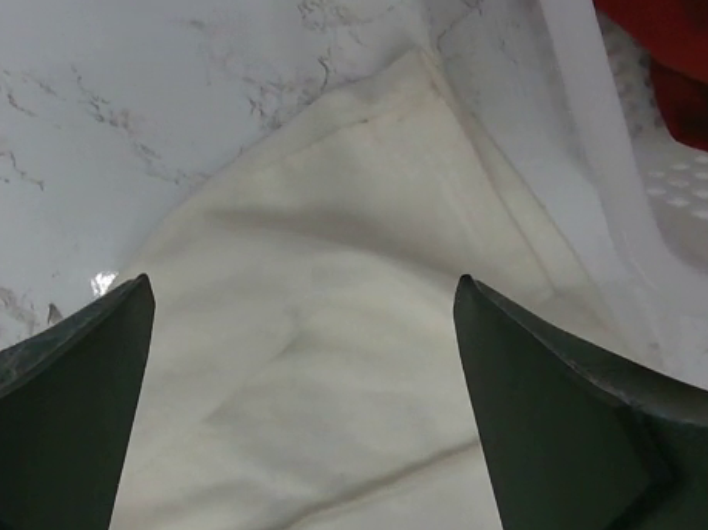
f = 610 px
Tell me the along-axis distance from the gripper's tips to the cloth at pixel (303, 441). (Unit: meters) approximately 0.022 m
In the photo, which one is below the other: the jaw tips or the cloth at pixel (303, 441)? the cloth at pixel (303, 441)
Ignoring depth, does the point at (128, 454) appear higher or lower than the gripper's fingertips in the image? lower
